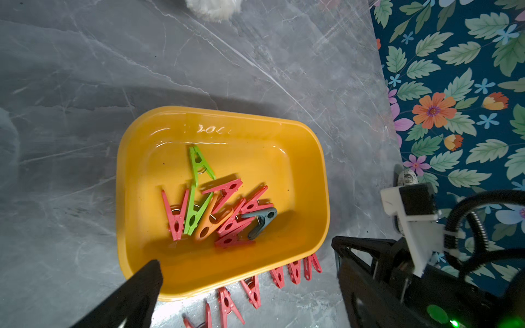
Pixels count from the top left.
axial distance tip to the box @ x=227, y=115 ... 13.8 centimetres.
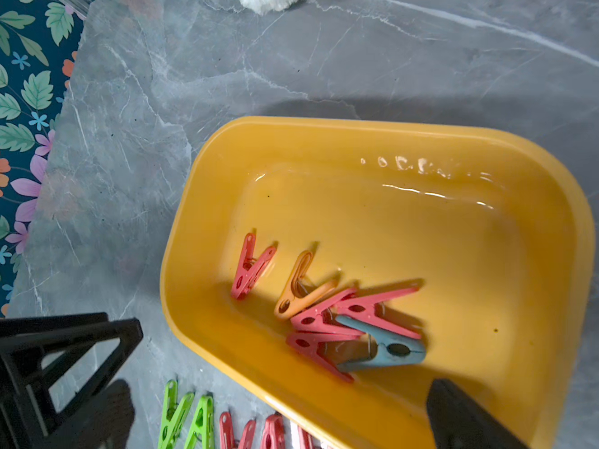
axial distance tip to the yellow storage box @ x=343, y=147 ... 14.6 centimetres.
